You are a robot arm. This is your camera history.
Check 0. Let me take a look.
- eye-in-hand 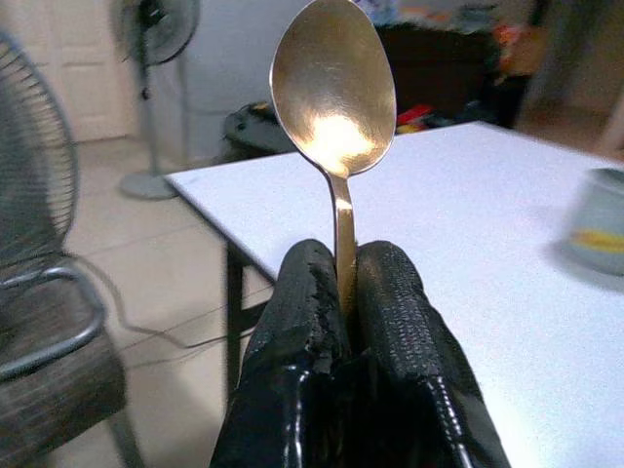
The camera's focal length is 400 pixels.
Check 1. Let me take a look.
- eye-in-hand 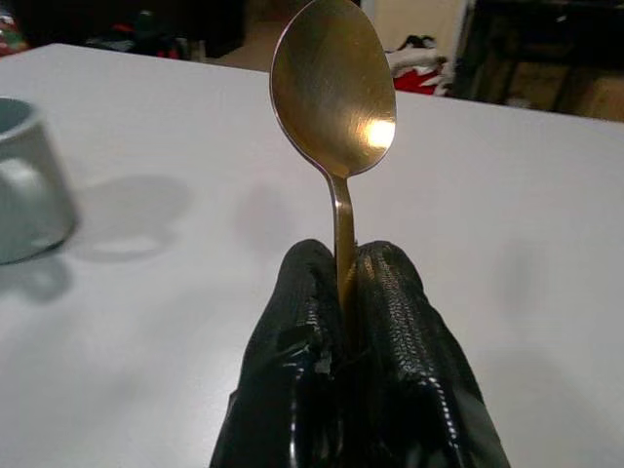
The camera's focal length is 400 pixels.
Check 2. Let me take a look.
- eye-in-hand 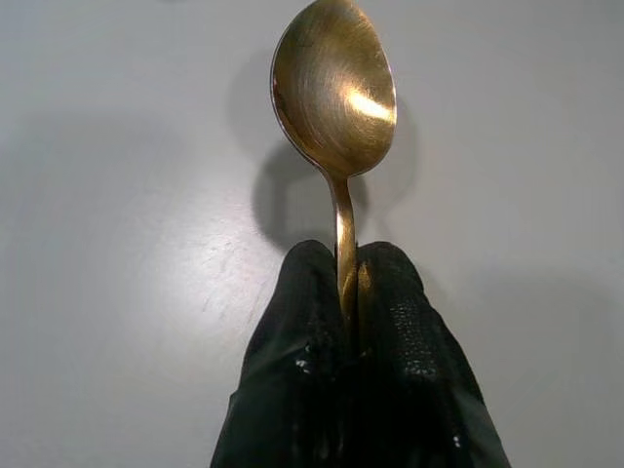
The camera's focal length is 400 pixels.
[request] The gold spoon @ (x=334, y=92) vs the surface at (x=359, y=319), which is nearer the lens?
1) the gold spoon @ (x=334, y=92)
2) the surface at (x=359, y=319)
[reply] 2
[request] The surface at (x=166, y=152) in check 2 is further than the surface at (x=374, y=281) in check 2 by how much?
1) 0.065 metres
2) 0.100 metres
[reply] 1
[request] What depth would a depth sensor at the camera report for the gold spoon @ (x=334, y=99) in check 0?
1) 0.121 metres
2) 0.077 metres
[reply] 1
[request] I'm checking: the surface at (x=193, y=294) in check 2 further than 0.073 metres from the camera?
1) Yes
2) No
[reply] 1
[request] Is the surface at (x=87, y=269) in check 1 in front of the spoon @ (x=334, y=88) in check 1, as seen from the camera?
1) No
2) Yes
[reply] 1
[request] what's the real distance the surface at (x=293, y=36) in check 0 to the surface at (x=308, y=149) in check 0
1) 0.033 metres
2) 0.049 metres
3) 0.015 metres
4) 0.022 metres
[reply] 1
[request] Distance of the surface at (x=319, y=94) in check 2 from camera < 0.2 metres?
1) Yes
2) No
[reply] 1
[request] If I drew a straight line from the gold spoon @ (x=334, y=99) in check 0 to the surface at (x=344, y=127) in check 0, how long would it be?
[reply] 0.009 metres
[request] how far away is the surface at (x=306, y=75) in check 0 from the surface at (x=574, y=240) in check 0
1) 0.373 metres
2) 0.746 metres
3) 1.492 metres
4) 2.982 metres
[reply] 1
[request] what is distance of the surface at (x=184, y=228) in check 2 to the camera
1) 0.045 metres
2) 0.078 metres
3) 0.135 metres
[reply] 3
